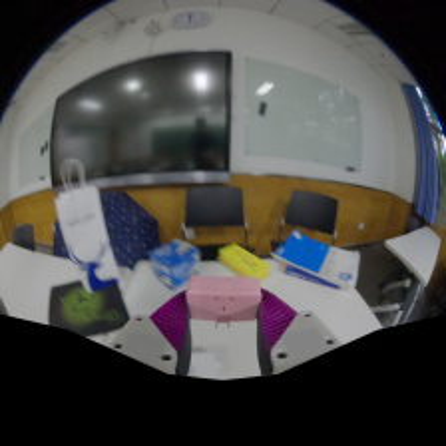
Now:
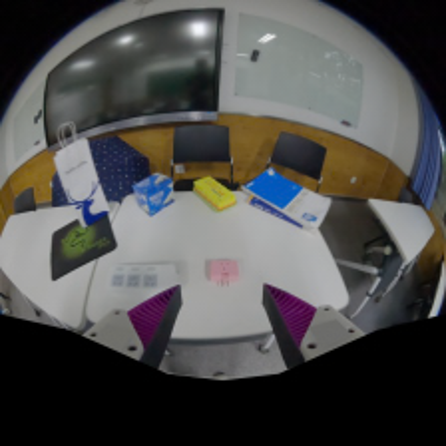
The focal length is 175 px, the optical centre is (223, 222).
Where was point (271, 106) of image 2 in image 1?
[280, 163]
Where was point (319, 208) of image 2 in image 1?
[350, 264]
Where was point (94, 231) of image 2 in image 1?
[101, 301]
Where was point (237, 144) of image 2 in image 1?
[249, 206]
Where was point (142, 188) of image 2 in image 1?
[162, 257]
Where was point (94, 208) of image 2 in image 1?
[101, 272]
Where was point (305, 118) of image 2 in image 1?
[313, 172]
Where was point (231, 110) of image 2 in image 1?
[243, 170]
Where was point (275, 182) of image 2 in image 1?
[304, 245]
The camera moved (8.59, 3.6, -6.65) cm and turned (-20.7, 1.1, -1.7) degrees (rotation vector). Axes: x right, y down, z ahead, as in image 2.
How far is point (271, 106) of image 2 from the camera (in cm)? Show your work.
Match in image 1: (280, 163)
Lens distortion: too large to triangulate
Depth ~ 124.5 cm
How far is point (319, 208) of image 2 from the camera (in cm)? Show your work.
Match in image 1: (350, 264)
Lens distortion: too large to triangulate
Depth ~ 58.4 cm
